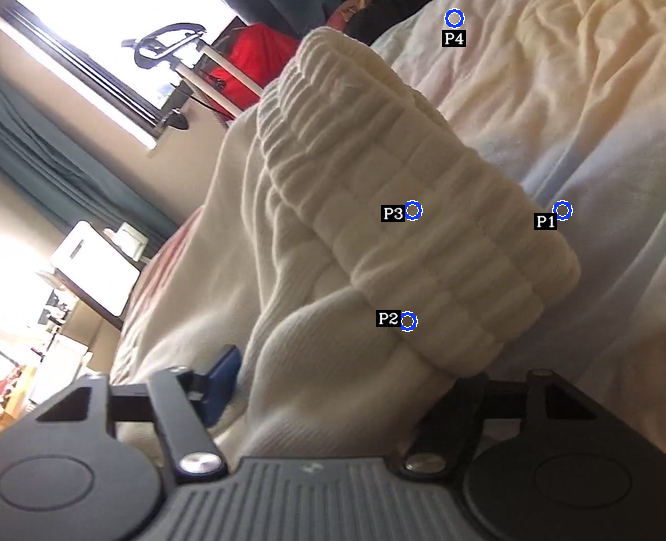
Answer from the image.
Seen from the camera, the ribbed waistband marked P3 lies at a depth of 0.090 metres.
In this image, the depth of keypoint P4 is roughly 0.380 metres.
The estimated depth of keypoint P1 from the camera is 0.169 metres.
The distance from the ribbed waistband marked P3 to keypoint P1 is 0.126 metres.
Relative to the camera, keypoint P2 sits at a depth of 0.086 metres.
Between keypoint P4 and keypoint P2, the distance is 0.454 metres.
